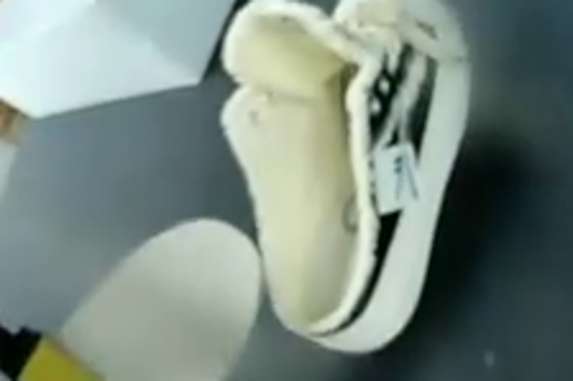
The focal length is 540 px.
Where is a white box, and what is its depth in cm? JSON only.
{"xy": [116, 6], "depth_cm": 42.2}
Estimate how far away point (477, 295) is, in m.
0.288
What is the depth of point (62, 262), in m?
0.551
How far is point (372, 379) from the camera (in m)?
0.308
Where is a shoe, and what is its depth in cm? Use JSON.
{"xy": [384, 147], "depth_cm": 27.8}
